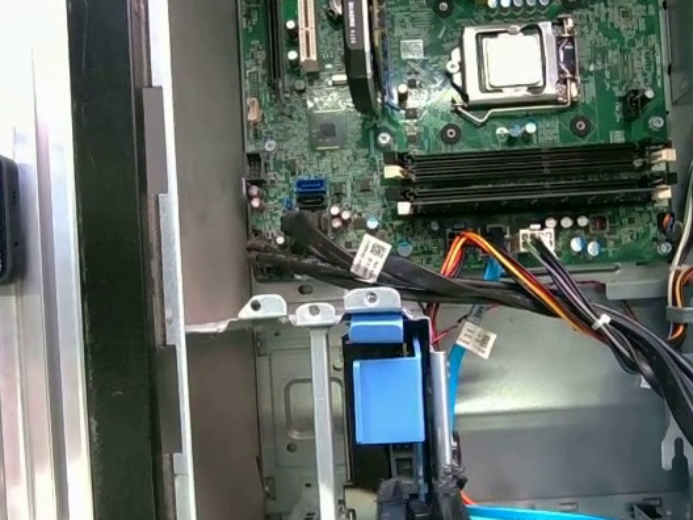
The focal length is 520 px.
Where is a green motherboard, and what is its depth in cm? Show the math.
Position in the image: (311, 139)
Edge pixels: (246, 123), (666, 123)
Size in pixels = 666 − 246 = 420 px
Actual size ≈ 24.2 cm
Depth = focal length × actual size / size in pixels = 520 × 24.2 / 420 = 30.0 cm
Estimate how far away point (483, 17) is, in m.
0.299
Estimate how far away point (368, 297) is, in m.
0.159
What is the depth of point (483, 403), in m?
0.316
